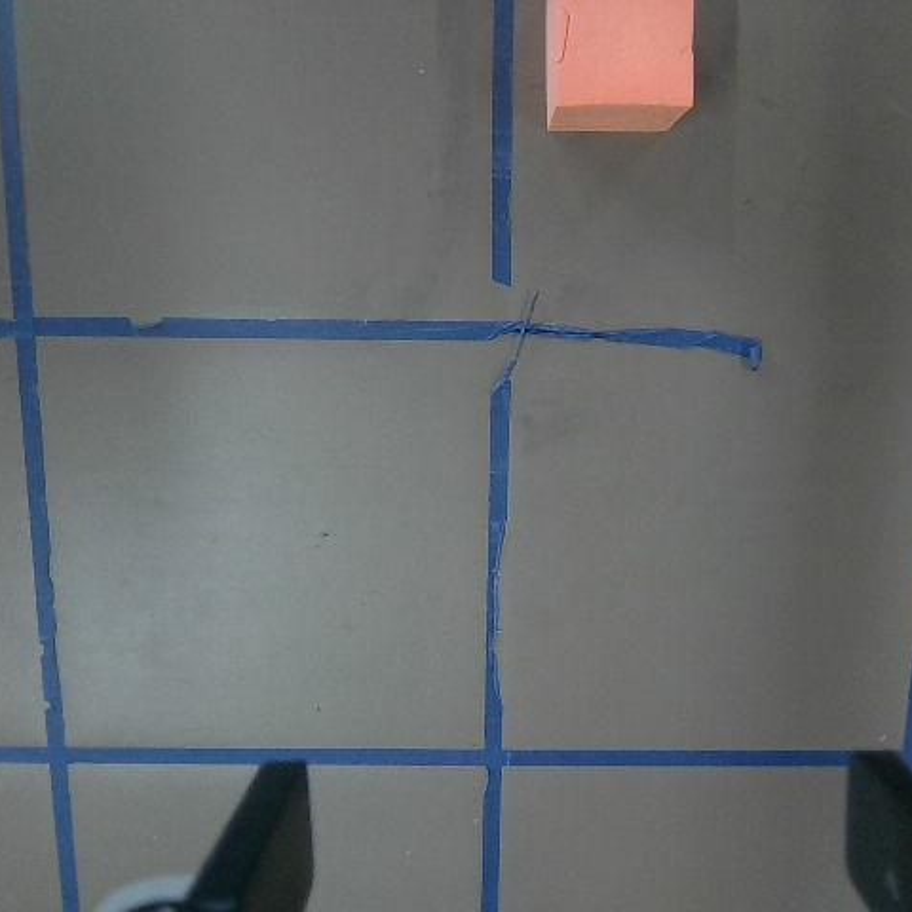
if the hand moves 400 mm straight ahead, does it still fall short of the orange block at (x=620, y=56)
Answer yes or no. No.
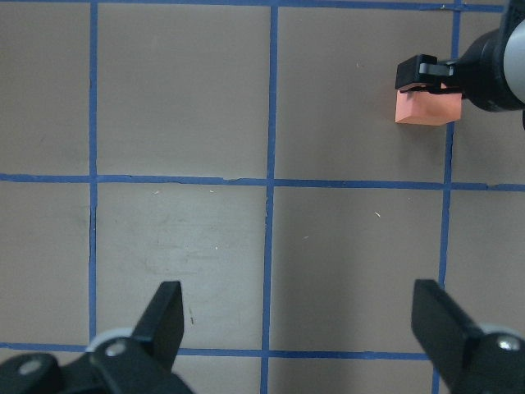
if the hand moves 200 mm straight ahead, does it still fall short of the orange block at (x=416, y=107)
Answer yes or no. Yes.
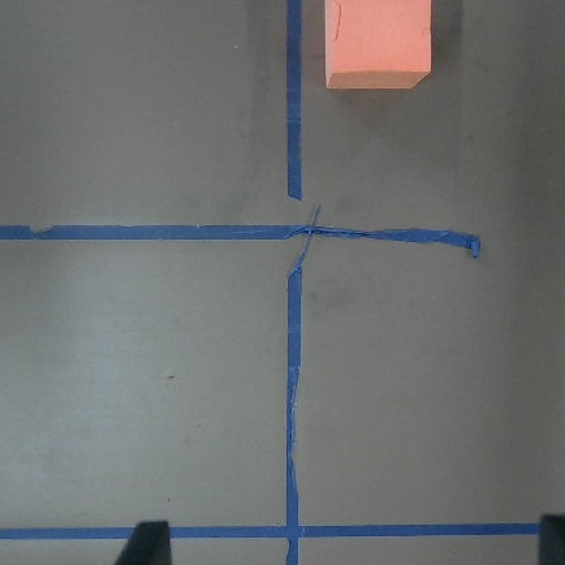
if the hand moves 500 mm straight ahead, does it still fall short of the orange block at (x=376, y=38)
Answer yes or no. No.
